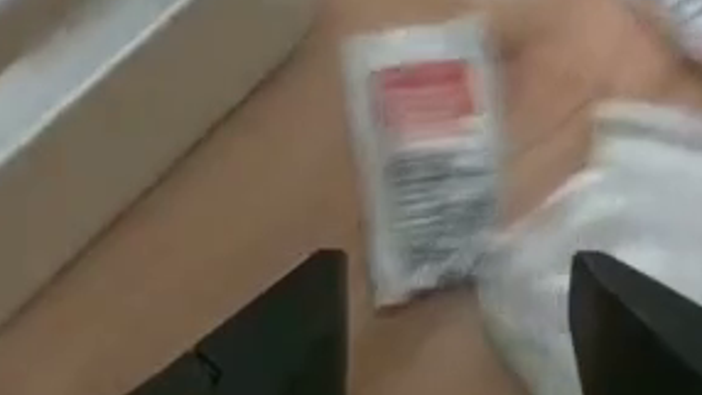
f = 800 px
<question>Checking: how far is the spot at pixel [465, 241] from my camera right now?
A. 69.1 cm B. 33.2 cm C. 15.9 cm</question>
<answer>C.</answer>
<question>I'm wondering how far the spot at pixel [472, 185] is from the spot at pixel [465, 241]. (Unit: cm)</question>
<answer>1.2 cm</answer>
<question>Tell me the distance from the viewpoint to the spot at pixel [332, 101].
A. 8.5 cm B. 4.2 cm C. 17.2 cm</question>
<answer>C.</answer>
<question>Estimate the camera's range to the spot at pixel [293, 172].
A. 16.8 cm B. 33.9 cm C. 8.3 cm D. 68.7 cm</question>
<answer>A.</answer>
<question>Estimate how far the spot at pixel [202, 261] lies from the spot at pixel [332, 101] in the physical scene.
A. 4.3 cm B. 2.2 cm</question>
<answer>A.</answer>
<question>How much distance separates the camera from the spot at pixel [202, 261]?
A. 5.4 cm B. 16.2 cm C. 3.1 cm D. 9.3 cm</question>
<answer>B.</answer>
<question>How far would I have to move to get from the spot at pixel [231, 126] to the spot at pixel [467, 374] in a straight line?
A. 7.1 cm B. 4.3 cm</question>
<answer>A.</answer>
